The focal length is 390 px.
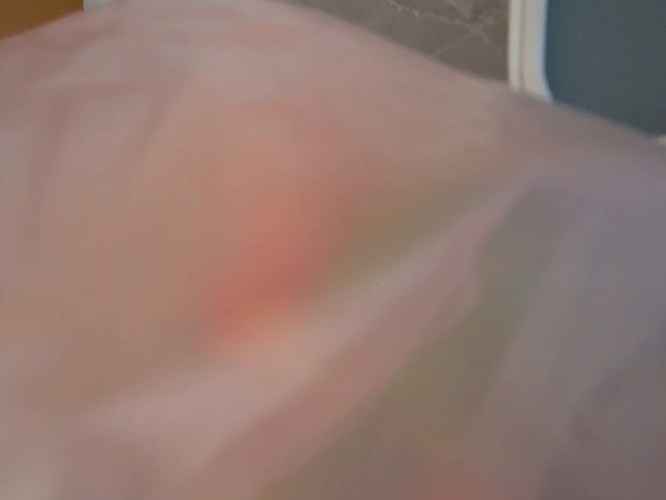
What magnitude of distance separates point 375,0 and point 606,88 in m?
0.12

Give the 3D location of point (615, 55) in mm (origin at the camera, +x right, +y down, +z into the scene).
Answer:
(45, -29, 61)

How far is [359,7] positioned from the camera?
0.526ft

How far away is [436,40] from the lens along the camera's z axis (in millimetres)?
140

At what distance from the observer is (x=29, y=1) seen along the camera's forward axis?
1.198 ft

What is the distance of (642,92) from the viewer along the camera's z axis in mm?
60

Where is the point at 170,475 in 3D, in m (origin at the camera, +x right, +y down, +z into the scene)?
(-0.046, 0.060, 0.111)

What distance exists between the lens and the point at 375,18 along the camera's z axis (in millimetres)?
156

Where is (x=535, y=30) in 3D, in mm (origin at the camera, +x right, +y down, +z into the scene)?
(36, -36, 67)

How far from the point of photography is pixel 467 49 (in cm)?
13.3

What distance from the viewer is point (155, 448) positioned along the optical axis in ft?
0.38

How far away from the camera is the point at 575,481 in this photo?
85mm

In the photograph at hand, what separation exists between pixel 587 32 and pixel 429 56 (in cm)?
8.6

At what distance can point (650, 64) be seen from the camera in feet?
0.19
